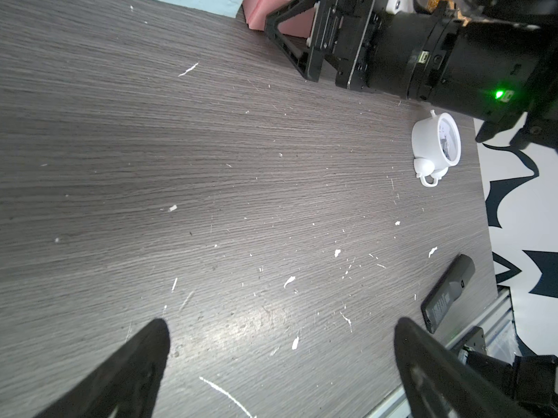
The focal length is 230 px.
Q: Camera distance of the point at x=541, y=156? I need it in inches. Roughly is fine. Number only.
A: 21
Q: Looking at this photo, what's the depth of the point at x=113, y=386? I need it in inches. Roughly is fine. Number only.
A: 3
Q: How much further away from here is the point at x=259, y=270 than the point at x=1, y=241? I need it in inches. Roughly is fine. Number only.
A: 4
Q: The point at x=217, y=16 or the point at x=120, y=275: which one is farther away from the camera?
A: point at x=217, y=16
